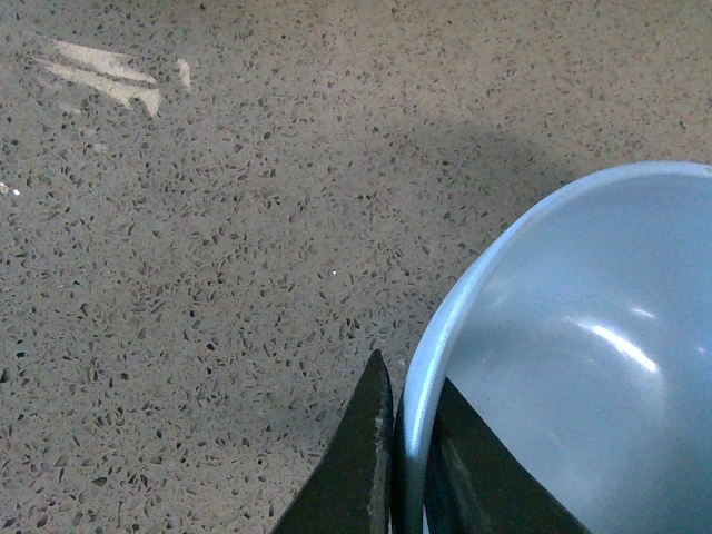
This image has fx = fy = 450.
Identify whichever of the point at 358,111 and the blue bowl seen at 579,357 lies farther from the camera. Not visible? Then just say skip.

the point at 358,111

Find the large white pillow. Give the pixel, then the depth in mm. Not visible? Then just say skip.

skip

